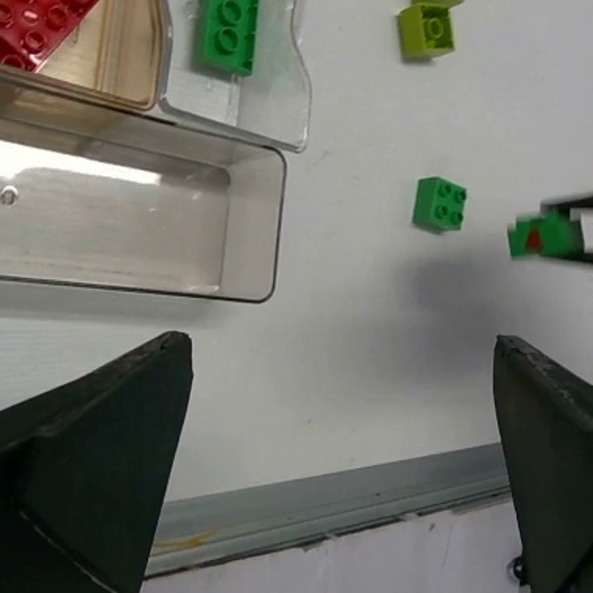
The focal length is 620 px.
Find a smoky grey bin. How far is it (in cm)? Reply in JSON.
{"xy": [78, 203], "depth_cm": 30.4}
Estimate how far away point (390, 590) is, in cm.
43.0
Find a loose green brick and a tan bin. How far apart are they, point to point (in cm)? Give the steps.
Loose green brick: at (439, 203), depth ≈ 43.4 cm
Tan bin: at (125, 8), depth ≈ 31.5 cm
Offset across the image ≈ 19.7 cm
Depth offset = 43.4 − 31.5 = 11.9 cm
Distance = √(offset across the image² + depth offset²) = √(19.7² + 11.9²) = 23.0 cm
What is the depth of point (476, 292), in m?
0.487
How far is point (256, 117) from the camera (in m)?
0.341
